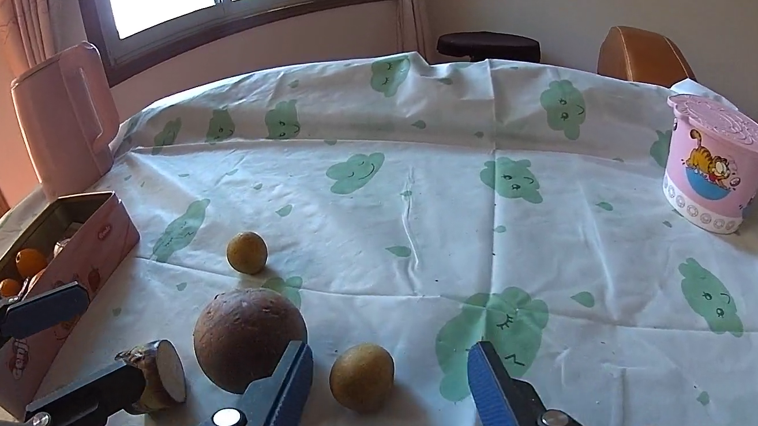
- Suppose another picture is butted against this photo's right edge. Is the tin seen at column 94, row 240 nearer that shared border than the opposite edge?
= no
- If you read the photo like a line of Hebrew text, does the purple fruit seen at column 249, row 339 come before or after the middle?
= after
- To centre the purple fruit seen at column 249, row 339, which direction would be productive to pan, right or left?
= left
